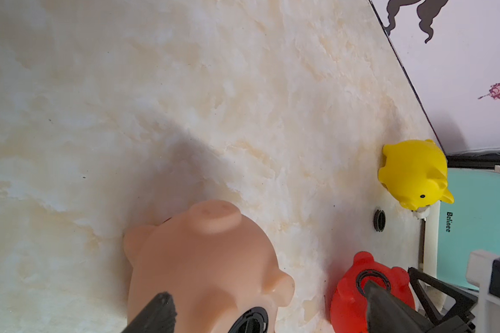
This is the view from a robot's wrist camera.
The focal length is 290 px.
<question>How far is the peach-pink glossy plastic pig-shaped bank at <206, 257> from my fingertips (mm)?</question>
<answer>83</answer>
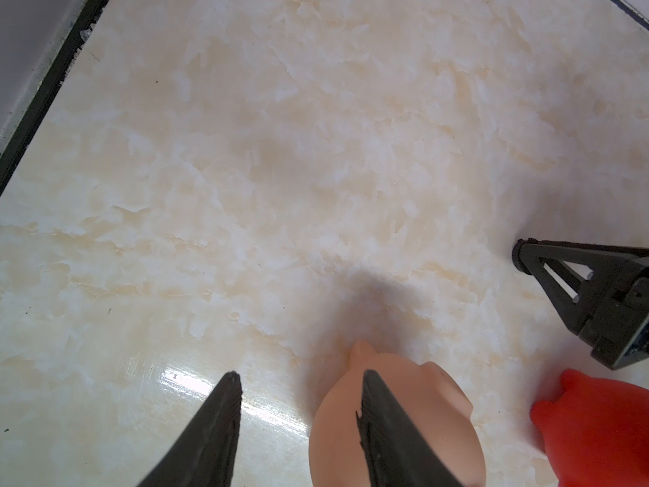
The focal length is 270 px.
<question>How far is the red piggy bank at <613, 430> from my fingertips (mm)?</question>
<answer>302</answer>
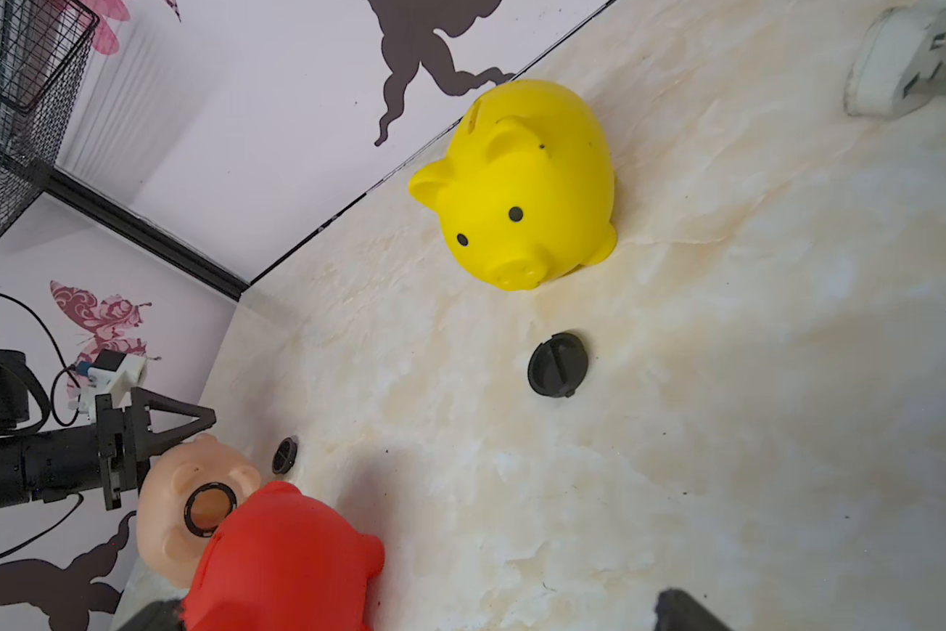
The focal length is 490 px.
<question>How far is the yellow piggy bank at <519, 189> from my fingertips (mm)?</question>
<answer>207</answer>
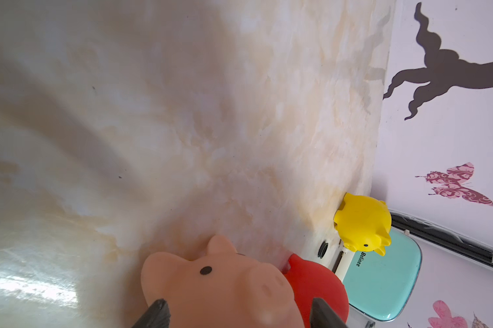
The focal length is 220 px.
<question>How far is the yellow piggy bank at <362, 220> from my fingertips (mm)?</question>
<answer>445</answer>
